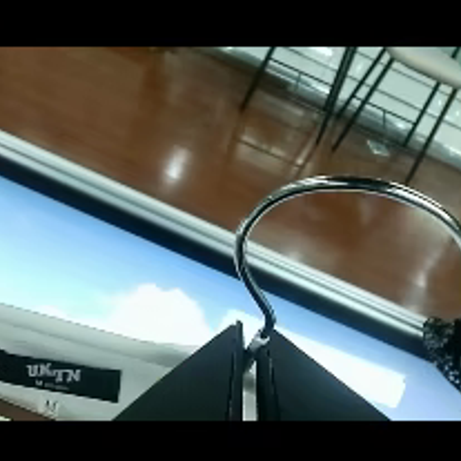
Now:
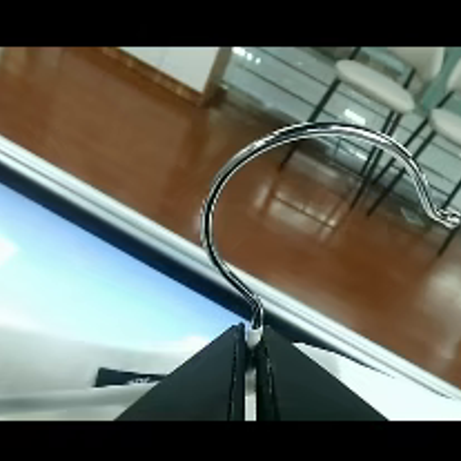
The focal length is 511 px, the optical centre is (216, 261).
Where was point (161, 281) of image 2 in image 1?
[111, 233]
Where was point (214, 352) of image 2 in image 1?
on the gripper
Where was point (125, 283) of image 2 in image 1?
[74, 238]
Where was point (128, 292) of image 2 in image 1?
[77, 247]
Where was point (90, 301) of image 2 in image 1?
[39, 259]
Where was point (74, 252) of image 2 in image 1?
[20, 212]
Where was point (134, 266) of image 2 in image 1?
[83, 220]
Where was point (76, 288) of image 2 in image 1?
[24, 247]
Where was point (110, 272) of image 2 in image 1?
[58, 229]
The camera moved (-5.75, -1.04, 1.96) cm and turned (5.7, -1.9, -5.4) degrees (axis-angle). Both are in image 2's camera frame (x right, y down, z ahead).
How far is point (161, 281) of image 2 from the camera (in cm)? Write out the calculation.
In image 1: (111, 233)
Lens distortion: small
Corrected for the turn = (111, 233) rotated by (-5.7, 1.9, 5.4) degrees = (129, 275)
Parallax in x = 129 - 161 = -32 px
Pixels from centre = 129 - 216 = -87 px
Depth = (focal length × move right - pixels from centre × move ahead) / parallax = (511 × (-5.75) - (-87) × 1.96) / (-32) = (-2938.25 - (-170.52)) / (-32) = -2767.73 / (-32) = 86.5 cm
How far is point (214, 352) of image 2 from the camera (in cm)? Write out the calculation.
In image 1: it moves with the camera, so can't triangulate
Estimated depth ≈ 14.5 cm
